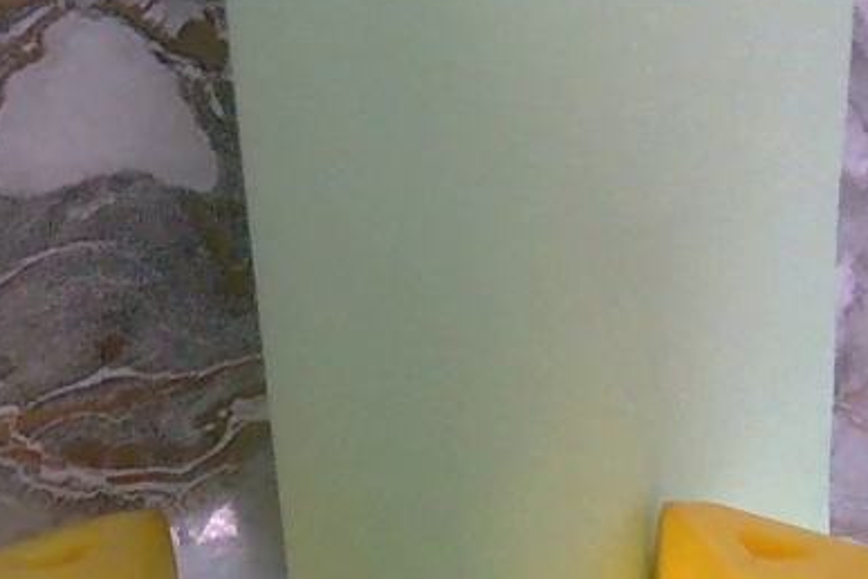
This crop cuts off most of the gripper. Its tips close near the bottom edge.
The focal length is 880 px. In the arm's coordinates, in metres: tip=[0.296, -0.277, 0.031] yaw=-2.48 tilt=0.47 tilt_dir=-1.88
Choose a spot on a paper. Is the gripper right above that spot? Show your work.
Paper: pixel (543, 200)
Spot straight below the gripper: (384, 522)
Error right in the picture ≈ 0.018 m
Error up in the picture ≈ 0.036 m
Picture right, in the arm's axes = (cos(yaw), sin(yaw)) = (cos(-2.48), sin(-2.48)) = (-0.789, -0.614)
Picture up, in the arm's axes = (-sin(yaw), cos(yaw)) = (0.614, -0.789)
Move = error right · picture right + error up · picture up = 0.018 · (-0.789, -0.614) + 0.036 · (0.614, -0.789) = (0.008, -0.039) m
Target = tip + move = (0.296, -0.277) + (0.008, -0.039) = (0.304, -0.316) m
Distance to move = √(0.008² + (-0.039)²) = 0.040 m
Lined up (within 0.02 m)? 0.040 ≥ 0.02, so no
